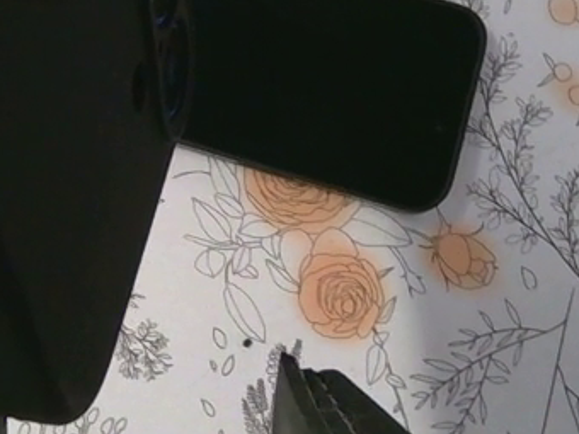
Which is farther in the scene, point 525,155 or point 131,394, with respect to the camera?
point 525,155

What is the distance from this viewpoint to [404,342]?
0.787 ft

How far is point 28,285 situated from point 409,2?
0.206 m

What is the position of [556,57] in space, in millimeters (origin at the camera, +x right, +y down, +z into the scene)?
(86, -53, 258)

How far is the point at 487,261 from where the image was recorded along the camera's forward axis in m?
0.246

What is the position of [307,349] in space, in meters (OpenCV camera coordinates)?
(0.004, 0.041, 0.236)

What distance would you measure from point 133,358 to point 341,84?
0.109m

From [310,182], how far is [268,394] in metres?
0.067

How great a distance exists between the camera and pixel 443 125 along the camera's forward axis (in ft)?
0.789

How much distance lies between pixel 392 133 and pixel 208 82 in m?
0.060

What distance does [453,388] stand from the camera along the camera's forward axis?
24.0 centimetres

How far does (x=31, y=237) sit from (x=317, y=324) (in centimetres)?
17.8

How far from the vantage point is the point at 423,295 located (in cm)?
24.3

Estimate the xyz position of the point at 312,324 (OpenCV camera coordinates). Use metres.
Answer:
(0.006, 0.033, 0.237)

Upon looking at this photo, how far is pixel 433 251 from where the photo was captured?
0.245 metres

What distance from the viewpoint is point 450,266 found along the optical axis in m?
0.245

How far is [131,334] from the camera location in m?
0.230

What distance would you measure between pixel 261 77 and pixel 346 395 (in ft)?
0.544

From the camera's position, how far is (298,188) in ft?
0.796
